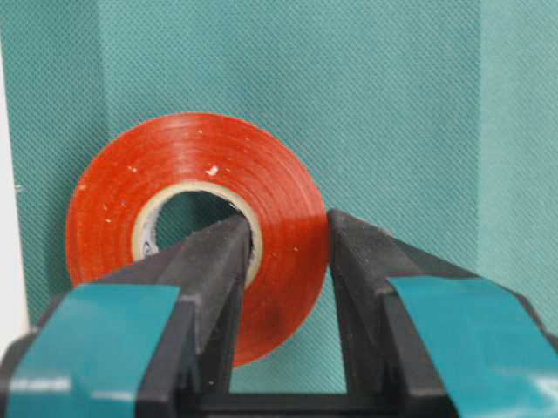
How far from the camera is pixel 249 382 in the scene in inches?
7.14

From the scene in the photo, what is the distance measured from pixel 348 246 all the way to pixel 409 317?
0.038 metres

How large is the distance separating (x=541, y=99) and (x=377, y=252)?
92mm

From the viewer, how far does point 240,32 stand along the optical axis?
6.66 inches

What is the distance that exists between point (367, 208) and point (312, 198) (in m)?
0.034

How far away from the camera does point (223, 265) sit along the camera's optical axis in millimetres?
113

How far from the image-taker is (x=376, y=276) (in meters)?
0.104

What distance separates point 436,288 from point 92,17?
5.14 inches

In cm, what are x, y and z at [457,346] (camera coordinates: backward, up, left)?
(-7.8, -2.0, -2.6)

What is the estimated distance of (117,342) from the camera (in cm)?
7.9

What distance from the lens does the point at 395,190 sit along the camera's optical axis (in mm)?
175

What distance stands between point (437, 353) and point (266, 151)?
81 millimetres

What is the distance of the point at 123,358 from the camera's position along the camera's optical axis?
76mm

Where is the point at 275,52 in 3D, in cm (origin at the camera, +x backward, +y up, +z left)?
(-17.0, 4.7, -0.2)

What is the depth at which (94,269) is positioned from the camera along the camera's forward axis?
0.481 feet

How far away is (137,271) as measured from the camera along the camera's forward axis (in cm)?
10.9

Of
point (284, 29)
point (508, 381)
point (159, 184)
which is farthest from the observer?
point (284, 29)

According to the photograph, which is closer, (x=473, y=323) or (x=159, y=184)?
(x=473, y=323)

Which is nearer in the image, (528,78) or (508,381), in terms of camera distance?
(508,381)

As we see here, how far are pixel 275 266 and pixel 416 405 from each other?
0.265 feet

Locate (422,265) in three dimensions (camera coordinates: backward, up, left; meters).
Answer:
(-0.110, -0.012, -0.030)

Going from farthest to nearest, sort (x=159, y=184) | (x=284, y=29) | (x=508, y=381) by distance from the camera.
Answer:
(x=284, y=29), (x=159, y=184), (x=508, y=381)

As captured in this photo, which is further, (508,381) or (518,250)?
(518,250)
